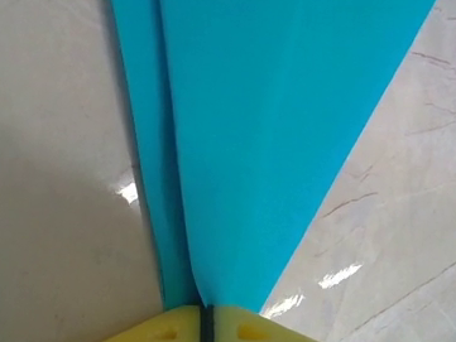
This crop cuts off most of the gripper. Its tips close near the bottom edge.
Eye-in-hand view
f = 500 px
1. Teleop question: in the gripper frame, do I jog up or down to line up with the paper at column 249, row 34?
Move the gripper up.
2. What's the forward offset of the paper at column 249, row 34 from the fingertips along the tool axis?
Still 0.7 inches.
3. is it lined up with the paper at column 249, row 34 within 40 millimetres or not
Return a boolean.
false
